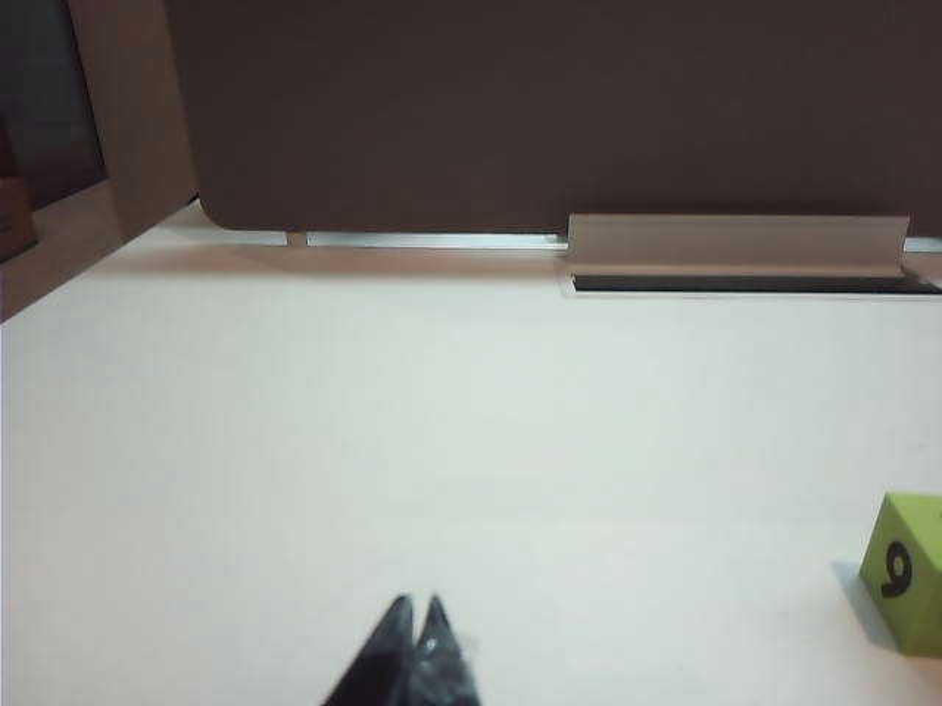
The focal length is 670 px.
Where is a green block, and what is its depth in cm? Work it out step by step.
Pixel: (908, 568)
Edge pixels: (900, 493), (900, 650)
Size in the image = 650 - 493 = 157 px
Real size ~ 6.7 cm
Distance = focal length * real size / size in the image = 670 * 6.7 / 157 = 28.6 cm
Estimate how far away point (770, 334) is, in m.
0.58
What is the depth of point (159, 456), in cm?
41.6
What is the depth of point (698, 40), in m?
0.68
